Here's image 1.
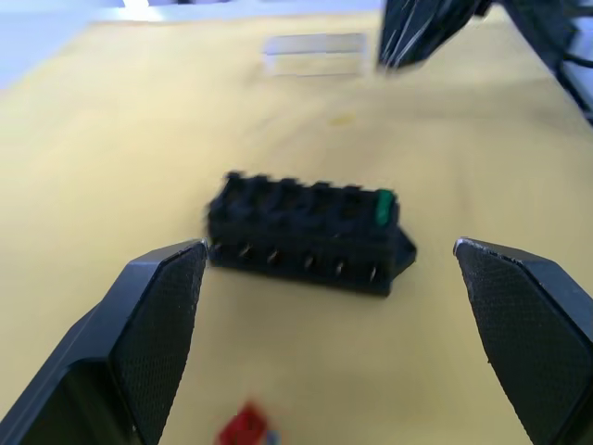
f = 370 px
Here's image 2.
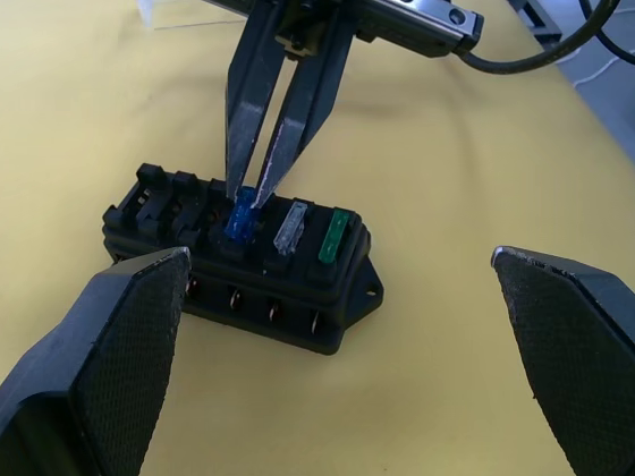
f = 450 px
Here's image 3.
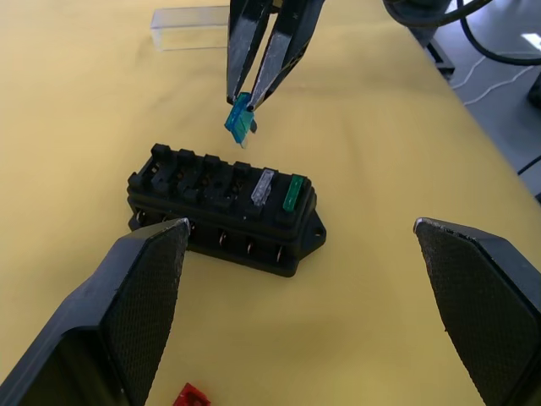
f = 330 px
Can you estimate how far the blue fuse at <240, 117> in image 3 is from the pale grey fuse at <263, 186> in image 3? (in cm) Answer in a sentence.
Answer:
The distance separating the pale grey fuse at <263, 186> in image 3 and the blue fuse at <240, 117> in image 3 is roughly 3 centimetres.
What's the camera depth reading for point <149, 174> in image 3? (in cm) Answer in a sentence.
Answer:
Point <149, 174> in image 3 is at a depth of 18 centimetres.
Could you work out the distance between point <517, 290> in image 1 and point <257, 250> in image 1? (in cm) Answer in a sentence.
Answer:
The Euclidean distance from point <517, 290> in image 1 to point <257, 250> in image 1 measures 12 centimetres.
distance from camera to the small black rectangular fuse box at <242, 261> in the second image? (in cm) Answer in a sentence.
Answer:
From where the picture was taken, the small black rectangular fuse box at <242, 261> in the second image is about 16 centimetres away.
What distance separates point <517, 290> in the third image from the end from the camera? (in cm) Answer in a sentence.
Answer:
In camera coordinates, point <517, 290> in the third image from the end has a depth of 7 centimetres.
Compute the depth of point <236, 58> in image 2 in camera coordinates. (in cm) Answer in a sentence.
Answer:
The z-distance from the camera to point <236, 58> in image 2 is 16 centimetres.
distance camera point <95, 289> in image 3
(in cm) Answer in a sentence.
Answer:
The picture puts point <95, 289> in image 3 at a depth of 6 centimetres.
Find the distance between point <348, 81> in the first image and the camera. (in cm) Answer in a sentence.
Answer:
By my estimate, point <348, 81> in the first image is 29 centimetres from the camera.
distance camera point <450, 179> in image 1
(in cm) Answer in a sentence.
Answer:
Point <450, 179> in image 1 sits 21 centimetres from the camera.
